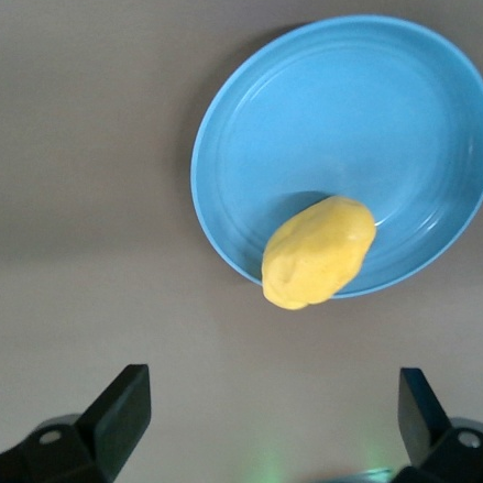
What's the spacing between the jaw tips and the blue plate seen at (363, 108)? Round it.
Answer: Distance from the claw tips to the blue plate seen at (363, 108) is estimated at 17 cm.
